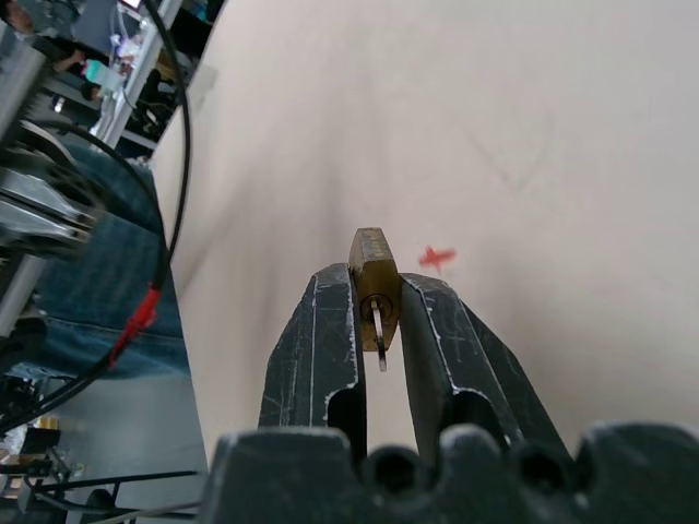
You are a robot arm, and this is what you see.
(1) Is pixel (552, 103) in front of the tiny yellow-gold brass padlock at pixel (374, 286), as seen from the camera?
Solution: No
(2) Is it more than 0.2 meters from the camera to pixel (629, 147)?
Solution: No
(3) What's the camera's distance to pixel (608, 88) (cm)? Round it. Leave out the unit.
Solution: 13
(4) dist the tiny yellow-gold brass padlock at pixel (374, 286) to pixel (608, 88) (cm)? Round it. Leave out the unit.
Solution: 10
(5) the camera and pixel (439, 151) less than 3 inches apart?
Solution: No
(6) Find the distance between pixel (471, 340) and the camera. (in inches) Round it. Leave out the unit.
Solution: 3
